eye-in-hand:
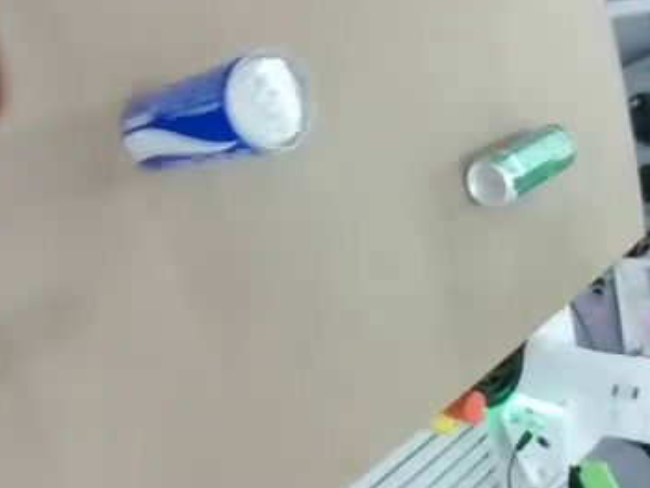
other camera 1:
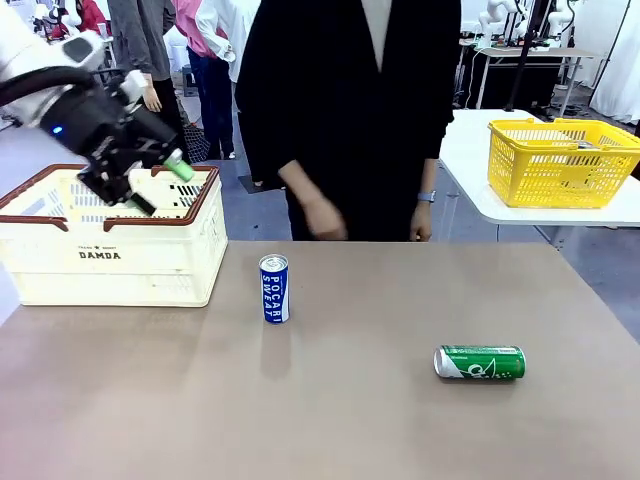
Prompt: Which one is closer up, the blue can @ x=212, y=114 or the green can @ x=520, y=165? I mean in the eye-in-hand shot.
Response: Pretty sure it's the blue can.

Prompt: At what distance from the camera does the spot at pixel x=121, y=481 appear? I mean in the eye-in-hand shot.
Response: That's 16.3 inches.

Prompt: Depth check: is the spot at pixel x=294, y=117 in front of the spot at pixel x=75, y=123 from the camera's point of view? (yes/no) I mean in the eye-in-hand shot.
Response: yes

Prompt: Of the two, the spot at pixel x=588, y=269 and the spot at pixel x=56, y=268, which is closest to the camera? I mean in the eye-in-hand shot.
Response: the spot at pixel x=56, y=268

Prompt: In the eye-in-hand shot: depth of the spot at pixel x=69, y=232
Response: The spot at pixel x=69, y=232 sits about 15.5 inches away.

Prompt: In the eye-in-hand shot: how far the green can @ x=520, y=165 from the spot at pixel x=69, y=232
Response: That's roughly 16.0 inches.

